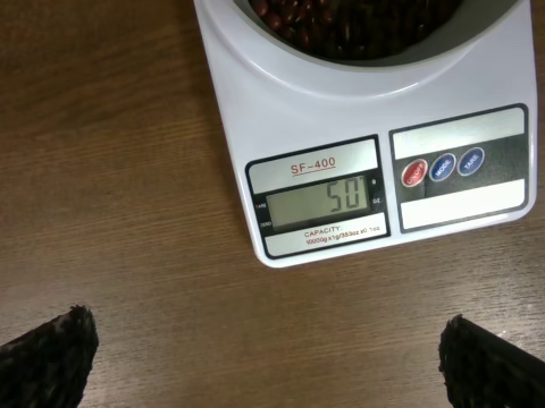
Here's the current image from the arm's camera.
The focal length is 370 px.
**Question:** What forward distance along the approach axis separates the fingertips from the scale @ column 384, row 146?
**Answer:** about 4.3 inches

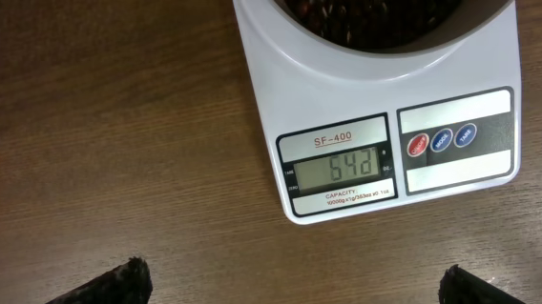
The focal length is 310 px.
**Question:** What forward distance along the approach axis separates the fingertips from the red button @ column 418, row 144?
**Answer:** about 4.2 inches

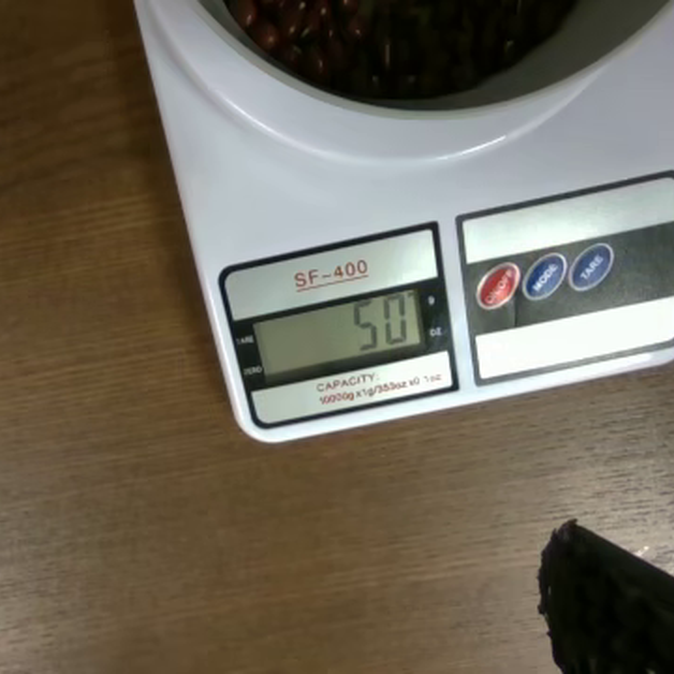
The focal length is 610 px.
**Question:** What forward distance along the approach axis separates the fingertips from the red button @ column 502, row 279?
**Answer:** about 4.2 inches

